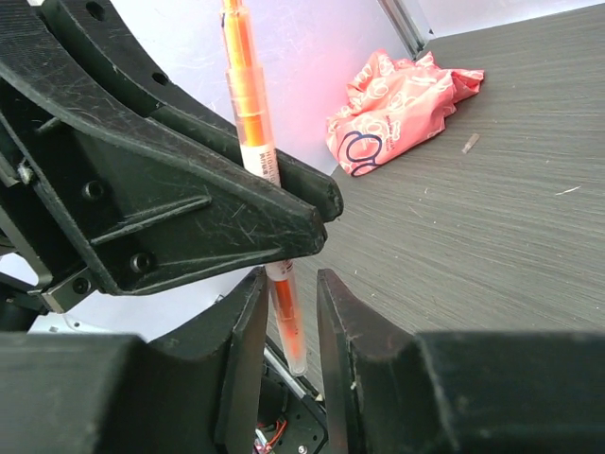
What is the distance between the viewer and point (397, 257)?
1.759 feet

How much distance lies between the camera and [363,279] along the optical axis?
1.823 feet

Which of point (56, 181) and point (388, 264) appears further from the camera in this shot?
point (388, 264)

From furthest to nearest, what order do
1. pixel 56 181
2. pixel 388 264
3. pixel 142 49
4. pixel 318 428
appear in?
pixel 388 264 → pixel 318 428 → pixel 142 49 → pixel 56 181

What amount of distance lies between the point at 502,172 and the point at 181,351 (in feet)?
1.80

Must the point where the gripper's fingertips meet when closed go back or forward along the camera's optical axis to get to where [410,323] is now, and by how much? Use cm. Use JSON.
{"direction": "forward", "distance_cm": 31.6}

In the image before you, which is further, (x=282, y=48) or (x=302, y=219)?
(x=282, y=48)

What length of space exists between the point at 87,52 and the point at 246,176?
0.07 metres

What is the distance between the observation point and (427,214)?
54.4 cm

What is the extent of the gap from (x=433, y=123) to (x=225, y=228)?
22.25 inches

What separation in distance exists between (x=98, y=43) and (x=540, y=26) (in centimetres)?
72.7

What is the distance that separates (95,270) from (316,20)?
0.75 m

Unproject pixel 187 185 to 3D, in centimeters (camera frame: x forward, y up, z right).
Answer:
(11.3, 1.4, -3.4)

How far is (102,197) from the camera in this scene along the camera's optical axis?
5.07 inches

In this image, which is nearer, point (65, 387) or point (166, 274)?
point (65, 387)

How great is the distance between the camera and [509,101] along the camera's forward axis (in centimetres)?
56.0

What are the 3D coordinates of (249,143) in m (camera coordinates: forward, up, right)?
(0.107, 0.025, -0.014)

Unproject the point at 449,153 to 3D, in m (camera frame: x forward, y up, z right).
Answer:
(0.582, 0.122, 0.240)

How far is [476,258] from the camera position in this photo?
0.45 metres

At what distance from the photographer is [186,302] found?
2.486 feet

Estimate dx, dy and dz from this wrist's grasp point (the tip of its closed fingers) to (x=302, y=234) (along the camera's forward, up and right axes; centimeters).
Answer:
(-4.3, 1.7, 0.4)

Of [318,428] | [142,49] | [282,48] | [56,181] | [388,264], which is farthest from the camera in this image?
[282,48]

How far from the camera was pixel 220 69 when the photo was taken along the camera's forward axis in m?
0.67

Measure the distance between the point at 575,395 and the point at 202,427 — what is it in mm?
49

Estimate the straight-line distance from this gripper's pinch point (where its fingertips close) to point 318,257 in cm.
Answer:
50.5

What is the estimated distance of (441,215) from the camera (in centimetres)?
52.6

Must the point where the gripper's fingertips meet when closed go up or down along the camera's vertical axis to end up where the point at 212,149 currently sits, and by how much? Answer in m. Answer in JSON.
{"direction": "up", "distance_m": 0.045}
